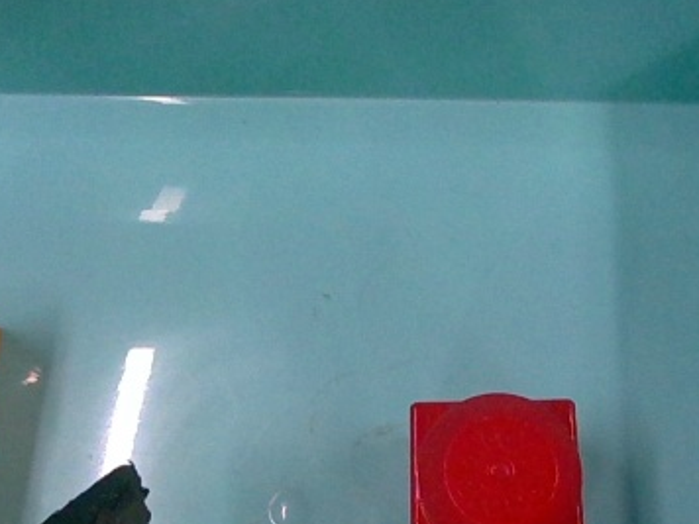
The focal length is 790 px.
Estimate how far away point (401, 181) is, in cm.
21.3
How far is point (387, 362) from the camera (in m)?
0.198
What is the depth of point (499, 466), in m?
0.130
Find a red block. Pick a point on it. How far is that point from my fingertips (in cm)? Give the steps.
Where the fingertips would meet: pixel (467, 498), depth ~ 10.1 cm
Red block: pixel (497, 470), depth ~ 13.0 cm
Forward = object depth - fingertip depth = 13.0 - 10.1 = 2.9 cm
Right of the fingertips ~ 0.8 cm
Down from the fingertips ~ 0.2 cm
Straight-line distance = sqrt(forward**2 + right**2 + down**2) = sqrt(2.9**2 + 0.8**2 + 0.2**2) = 3.0 cm
